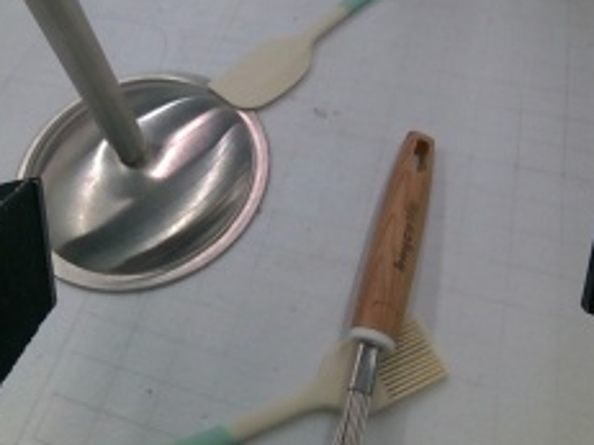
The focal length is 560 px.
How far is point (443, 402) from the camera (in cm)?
23.6
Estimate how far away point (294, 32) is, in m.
0.371
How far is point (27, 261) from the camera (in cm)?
8.8
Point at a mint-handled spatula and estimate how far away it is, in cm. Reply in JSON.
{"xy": [271, 68], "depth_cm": 35.1}
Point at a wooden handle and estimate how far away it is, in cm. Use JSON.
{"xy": [399, 214], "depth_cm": 26.5}
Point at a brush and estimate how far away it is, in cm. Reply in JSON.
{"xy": [412, 369], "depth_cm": 24.0}
